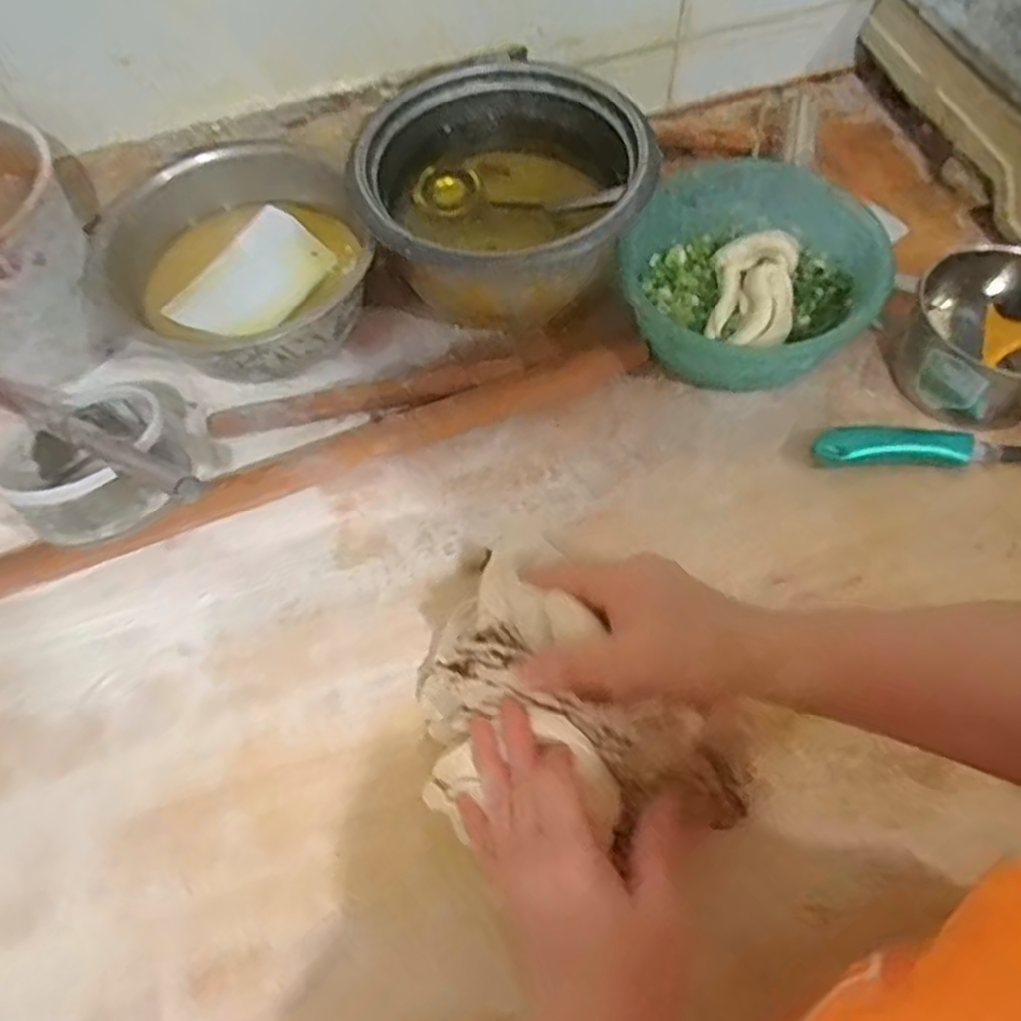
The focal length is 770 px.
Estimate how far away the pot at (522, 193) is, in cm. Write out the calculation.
Edge pixels: (347, 177), (659, 177)
Physical span: about 27.4 cm
Span in the image = 659 - 347 = 312 px
Distance from the camera = focal length * physical span / span in the image = 770 * 27.4 / 312 = 67.6 cm
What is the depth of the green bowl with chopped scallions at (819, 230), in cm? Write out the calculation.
Edge pixels: (617, 270), (895, 270)
Physical span: about 23.4 cm
Span in the image = 895 - 617 = 278 px
Distance from the camera = focal length * physical span / span in the image = 770 * 23.4 / 278 = 64.8 cm
